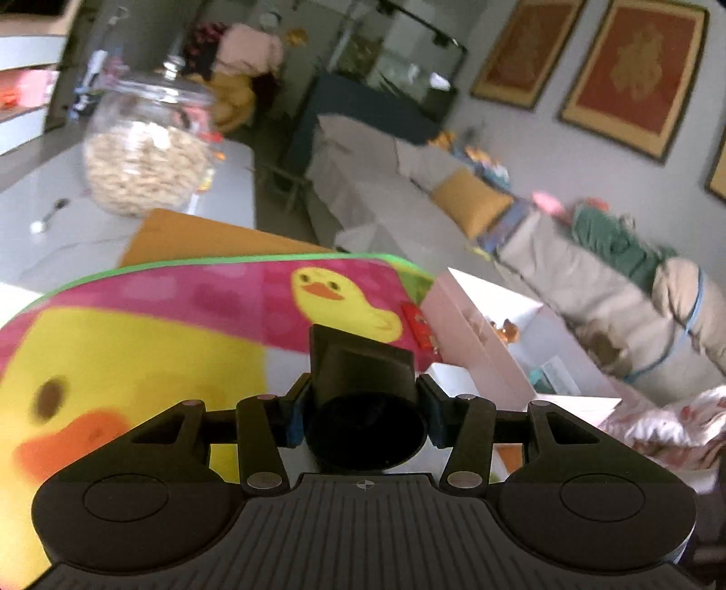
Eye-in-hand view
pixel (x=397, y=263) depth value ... 51.0 centimeters.
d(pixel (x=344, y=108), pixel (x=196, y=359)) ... 220.5 centimeters.
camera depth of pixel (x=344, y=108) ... 198.9 centimeters.
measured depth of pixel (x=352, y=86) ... 194.8 centimeters.
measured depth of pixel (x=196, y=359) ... 20.5 centimeters.
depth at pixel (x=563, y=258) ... 110.6 centimeters.
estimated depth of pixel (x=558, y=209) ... 120.1 centimeters.
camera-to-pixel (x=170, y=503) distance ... 4.8 centimeters.
